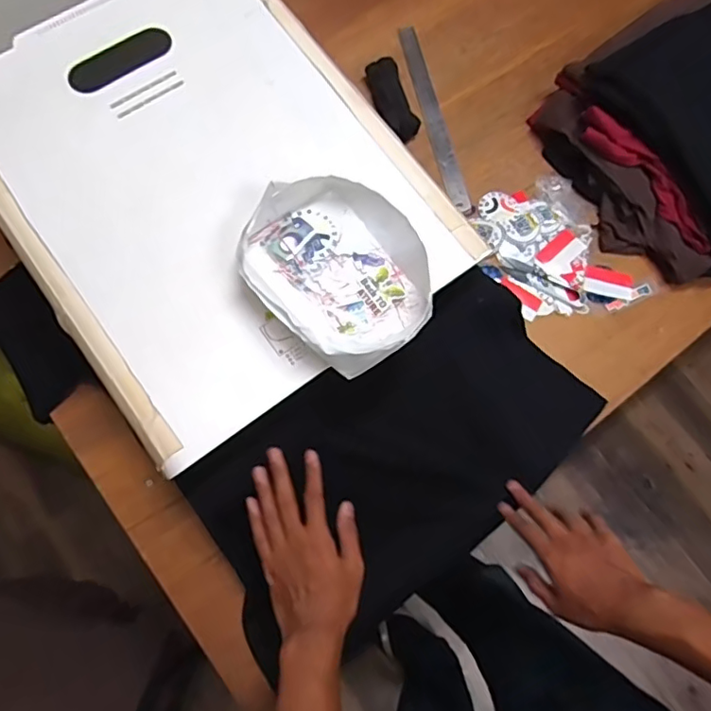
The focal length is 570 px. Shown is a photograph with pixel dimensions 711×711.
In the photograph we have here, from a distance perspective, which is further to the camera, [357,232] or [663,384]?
[663,384]

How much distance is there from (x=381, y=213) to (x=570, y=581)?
41.8cm

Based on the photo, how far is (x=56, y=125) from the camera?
2.020 ft

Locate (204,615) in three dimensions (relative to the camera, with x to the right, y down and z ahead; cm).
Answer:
(-16.9, 29.3, 64.2)

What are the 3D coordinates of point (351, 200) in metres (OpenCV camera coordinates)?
(-0.004, -0.159, 0.588)

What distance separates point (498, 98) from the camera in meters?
0.86

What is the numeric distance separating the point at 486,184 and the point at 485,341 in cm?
26.5

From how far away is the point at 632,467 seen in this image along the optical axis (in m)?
1.48

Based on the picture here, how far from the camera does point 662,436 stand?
1.50 meters

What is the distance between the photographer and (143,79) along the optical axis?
638mm

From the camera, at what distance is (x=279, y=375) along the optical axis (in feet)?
1.82

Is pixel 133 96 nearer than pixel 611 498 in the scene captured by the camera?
Yes

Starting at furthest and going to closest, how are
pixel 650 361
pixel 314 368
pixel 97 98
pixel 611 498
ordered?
pixel 611 498, pixel 650 361, pixel 97 98, pixel 314 368

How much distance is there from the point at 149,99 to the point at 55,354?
0.34 metres

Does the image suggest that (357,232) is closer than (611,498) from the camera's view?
Yes

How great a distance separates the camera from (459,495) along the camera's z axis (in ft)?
2.43

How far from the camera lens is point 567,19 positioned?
901 millimetres

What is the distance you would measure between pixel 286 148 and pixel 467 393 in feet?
1.18

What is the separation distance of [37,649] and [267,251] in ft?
2.27

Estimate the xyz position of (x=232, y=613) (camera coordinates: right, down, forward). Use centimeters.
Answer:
(-14.1, 29.5, 65.4)

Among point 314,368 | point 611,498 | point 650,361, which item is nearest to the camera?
point 314,368

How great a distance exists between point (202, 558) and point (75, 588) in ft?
1.40

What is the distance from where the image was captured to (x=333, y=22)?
94.5 centimetres
